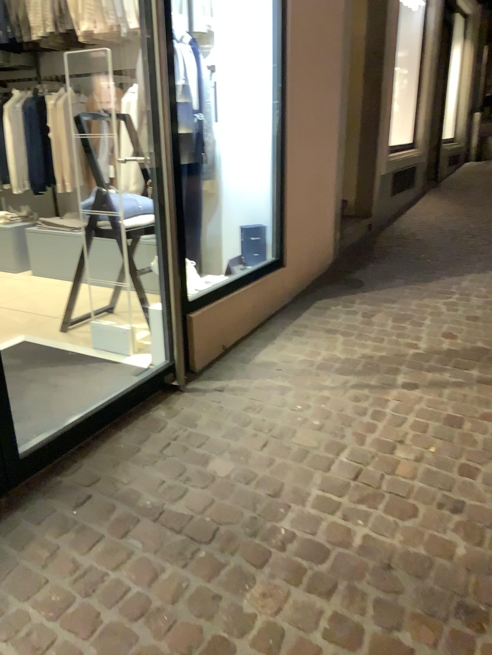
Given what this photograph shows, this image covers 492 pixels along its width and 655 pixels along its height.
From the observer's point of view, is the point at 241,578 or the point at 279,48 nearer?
the point at 241,578

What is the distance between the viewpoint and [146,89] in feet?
7.43

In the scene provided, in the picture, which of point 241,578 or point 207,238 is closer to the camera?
point 241,578

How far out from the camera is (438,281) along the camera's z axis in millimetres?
4023

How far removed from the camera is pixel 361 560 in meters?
1.63

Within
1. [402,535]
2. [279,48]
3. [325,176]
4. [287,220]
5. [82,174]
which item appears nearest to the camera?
[402,535]

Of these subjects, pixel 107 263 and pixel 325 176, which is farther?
pixel 107 263

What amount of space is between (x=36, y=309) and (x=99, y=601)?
285 centimetres

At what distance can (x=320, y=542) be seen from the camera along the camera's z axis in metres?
1.70

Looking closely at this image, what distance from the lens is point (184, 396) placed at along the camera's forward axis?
99.7 inches

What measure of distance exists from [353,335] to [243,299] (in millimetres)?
677

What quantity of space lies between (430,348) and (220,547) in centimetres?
180

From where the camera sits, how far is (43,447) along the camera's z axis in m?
1.97

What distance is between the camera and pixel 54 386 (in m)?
2.68

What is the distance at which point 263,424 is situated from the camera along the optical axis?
2318mm

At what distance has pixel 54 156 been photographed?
448 centimetres

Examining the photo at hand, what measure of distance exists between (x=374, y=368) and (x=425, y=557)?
124 cm

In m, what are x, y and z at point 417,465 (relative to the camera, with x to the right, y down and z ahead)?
(0.65, 0.55, 2.05)

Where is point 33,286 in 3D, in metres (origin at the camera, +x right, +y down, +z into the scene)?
(-1.76, -0.28, 4.51)

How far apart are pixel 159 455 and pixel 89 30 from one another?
3370 mm

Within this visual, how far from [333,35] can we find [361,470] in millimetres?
3192

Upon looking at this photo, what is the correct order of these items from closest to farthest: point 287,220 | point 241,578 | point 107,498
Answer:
1. point 241,578
2. point 107,498
3. point 287,220

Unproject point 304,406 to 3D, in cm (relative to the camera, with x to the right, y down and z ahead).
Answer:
(27, 39, 245)
